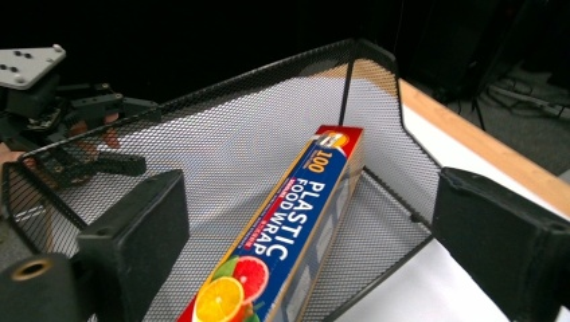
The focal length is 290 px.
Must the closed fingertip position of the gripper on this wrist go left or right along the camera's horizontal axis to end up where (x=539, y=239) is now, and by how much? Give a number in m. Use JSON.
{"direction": "right", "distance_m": 0.043}

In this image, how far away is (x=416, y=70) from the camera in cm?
163.1

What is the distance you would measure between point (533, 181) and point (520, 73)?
186.6 cm

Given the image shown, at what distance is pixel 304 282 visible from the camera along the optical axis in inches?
8.03

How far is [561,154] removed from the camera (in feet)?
4.356

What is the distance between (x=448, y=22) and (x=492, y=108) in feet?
1.786

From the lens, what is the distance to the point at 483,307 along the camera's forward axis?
267mm

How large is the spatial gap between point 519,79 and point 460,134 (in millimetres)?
1785

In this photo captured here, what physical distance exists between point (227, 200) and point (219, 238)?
0.155ft

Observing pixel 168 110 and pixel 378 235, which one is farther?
pixel 378 235

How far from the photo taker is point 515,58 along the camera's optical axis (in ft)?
5.098

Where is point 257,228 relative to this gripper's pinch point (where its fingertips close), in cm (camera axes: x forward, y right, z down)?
(10.0, -2.8, 4.3)

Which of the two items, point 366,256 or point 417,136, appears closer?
point 366,256

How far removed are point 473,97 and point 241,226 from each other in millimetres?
1647

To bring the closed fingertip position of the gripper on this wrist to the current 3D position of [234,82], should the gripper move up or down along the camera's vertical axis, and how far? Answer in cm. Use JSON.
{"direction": "up", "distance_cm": 7.2}

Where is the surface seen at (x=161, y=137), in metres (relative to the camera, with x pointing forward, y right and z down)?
(0.243, -0.102, -0.019)

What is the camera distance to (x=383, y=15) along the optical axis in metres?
1.362

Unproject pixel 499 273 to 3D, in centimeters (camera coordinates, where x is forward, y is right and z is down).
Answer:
(7.0, 5.2, 2.7)

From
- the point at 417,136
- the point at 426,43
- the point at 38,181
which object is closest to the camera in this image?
the point at 38,181

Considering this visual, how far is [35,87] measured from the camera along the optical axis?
0.871 ft

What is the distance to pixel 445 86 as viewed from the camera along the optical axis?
5.035 feet

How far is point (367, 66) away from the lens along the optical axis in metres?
0.288

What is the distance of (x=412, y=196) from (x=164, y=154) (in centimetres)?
25.4

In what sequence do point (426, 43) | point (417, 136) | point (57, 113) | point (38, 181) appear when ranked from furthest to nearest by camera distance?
point (426, 43) > point (417, 136) > point (57, 113) > point (38, 181)

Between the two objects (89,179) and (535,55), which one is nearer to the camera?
(89,179)

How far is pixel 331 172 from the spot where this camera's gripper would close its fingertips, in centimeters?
15.2

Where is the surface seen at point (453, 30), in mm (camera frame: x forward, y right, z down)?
(1366, 797, -616)
